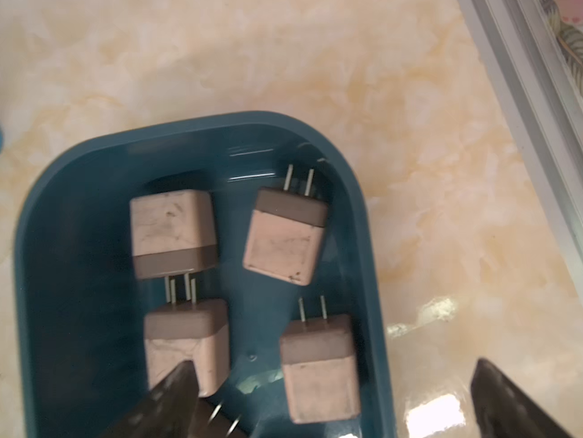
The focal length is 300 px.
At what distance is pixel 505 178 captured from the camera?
17.1 centimetres

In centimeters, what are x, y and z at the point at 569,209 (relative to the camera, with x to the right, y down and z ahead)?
(17.6, -0.6, 16.6)

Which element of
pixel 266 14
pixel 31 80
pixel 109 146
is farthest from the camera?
pixel 31 80

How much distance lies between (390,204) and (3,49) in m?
0.298

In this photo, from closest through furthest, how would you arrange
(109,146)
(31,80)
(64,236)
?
(109,146) < (64,236) < (31,80)

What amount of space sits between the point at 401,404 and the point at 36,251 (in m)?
0.212

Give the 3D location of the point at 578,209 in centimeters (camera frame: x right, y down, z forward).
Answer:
(18.2, -0.6, 16.6)

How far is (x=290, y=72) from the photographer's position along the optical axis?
0.204 m

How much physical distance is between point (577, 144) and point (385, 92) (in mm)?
129

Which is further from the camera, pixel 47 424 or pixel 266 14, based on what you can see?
pixel 266 14

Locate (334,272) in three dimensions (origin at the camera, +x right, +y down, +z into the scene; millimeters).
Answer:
(29, 32, 193)

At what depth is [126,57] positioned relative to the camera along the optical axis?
0.231m

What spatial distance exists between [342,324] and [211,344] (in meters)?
0.077

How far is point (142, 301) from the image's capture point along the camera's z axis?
223 mm

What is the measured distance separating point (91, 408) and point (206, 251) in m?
0.098

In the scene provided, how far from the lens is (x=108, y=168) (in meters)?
0.177

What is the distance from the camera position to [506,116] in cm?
17.3

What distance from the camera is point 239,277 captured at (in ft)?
0.682

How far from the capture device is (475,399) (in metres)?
0.088

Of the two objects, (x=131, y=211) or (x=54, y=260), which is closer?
(x=54, y=260)

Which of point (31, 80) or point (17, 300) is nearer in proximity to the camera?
point (17, 300)

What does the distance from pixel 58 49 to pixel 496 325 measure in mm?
346

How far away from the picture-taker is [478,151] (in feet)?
0.575
